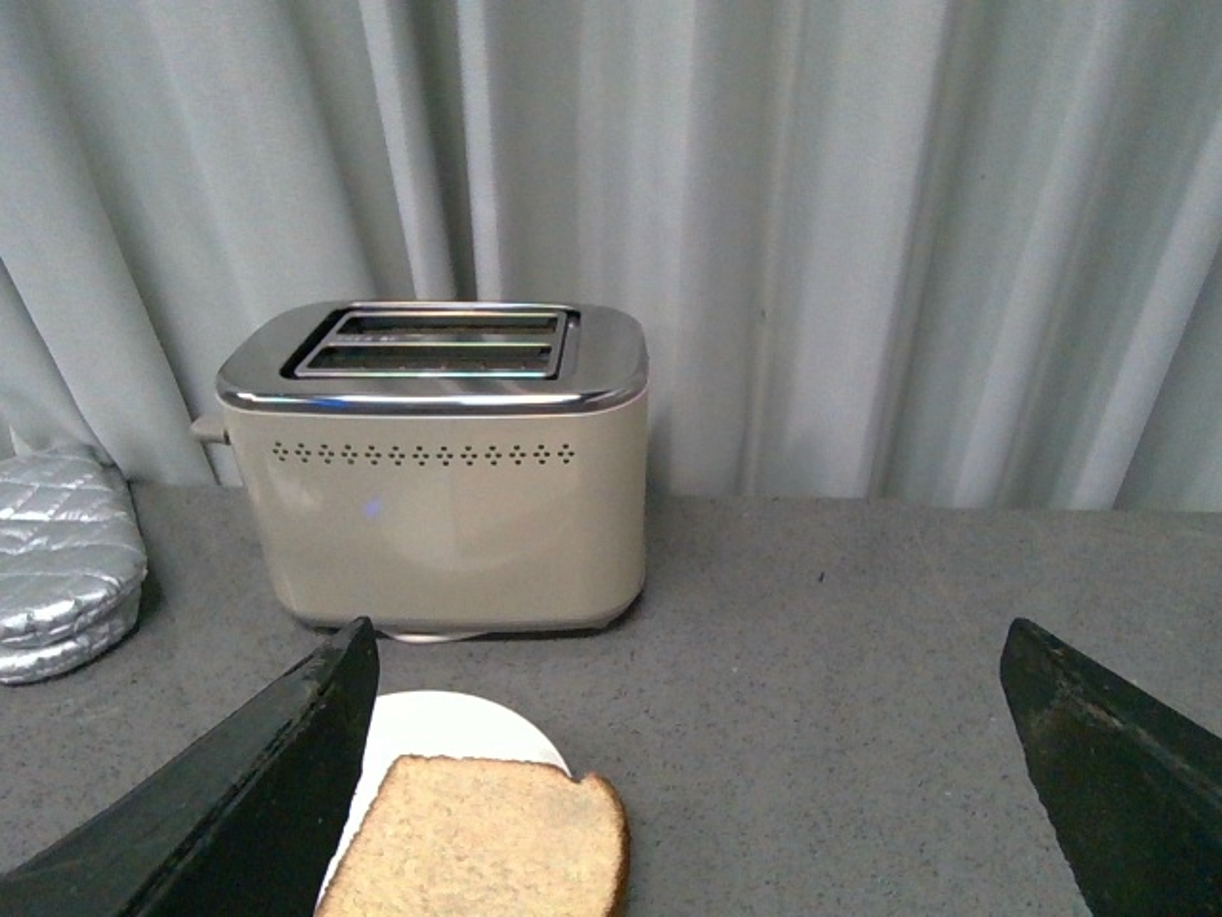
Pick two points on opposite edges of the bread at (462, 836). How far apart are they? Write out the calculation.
Actual size ≈ 13.4 cm
Opposite edges: (356, 836), (627, 836)
Size in the image = 627 - 356 = 271 px
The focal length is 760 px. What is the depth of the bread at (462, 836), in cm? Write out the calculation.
Distance from the camera = focal length * actual size / size in the image = 760 * 13.4 / 271 = 37.6 cm
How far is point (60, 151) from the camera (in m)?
0.536
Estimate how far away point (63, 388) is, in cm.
63.2
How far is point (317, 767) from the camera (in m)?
0.082
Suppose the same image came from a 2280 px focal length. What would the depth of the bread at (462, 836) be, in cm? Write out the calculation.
Distance from the camera = focal length * actual size / size in the image = 2280 * 13.4 / 271 = 112.7 cm
